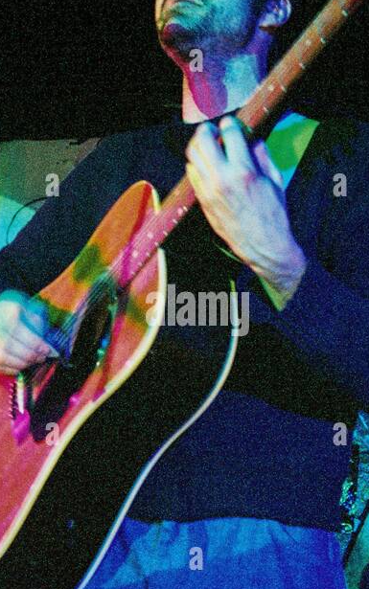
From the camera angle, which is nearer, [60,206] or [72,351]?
[72,351]

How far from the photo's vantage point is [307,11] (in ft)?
9.40

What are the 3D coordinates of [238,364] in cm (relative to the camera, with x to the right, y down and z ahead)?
(12, 15, 240)

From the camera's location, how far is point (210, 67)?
2.64 metres

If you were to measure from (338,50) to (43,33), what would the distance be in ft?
2.73

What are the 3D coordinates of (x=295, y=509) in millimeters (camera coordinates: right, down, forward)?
(233, 449, 2294)

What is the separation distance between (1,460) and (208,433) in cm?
45

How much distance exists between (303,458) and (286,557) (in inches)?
8.4

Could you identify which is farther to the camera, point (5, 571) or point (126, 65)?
point (126, 65)

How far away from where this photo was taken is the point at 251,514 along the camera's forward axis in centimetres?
230

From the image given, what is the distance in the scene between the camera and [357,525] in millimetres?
2708

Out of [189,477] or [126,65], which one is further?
[126,65]

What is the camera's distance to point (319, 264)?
7.00 feet

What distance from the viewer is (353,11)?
2047 mm

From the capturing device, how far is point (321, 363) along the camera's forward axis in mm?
2209

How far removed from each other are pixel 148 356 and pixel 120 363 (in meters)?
0.06

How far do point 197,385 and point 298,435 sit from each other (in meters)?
0.28

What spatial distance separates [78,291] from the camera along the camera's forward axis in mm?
2376

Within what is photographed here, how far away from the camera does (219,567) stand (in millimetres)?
2257

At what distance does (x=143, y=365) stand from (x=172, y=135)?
2.35 ft

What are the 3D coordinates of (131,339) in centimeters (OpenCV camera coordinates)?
(-10, 9, 217)
